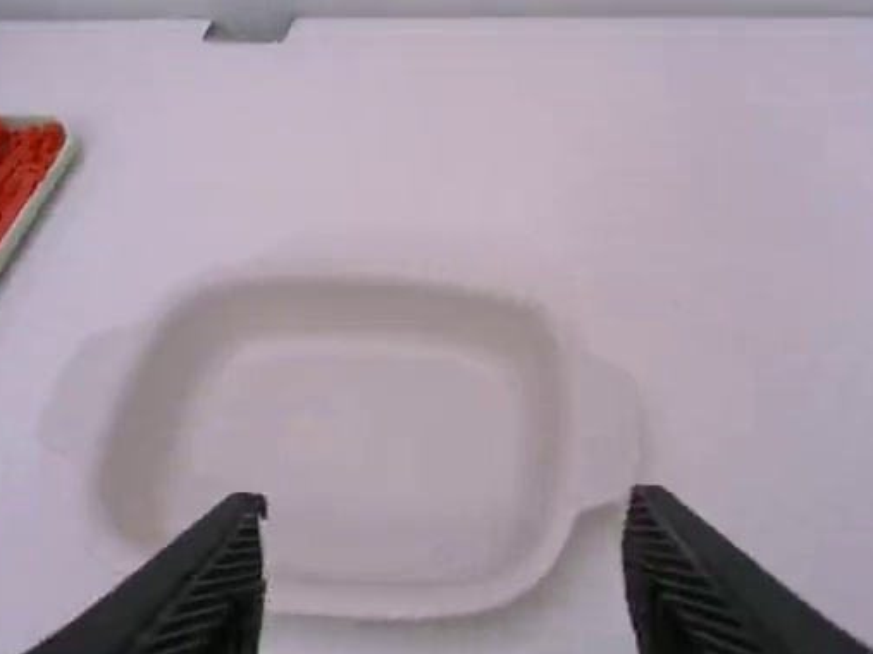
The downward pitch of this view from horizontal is 57°.
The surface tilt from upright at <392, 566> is 81°.
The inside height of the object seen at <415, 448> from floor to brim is 1.5 inches.
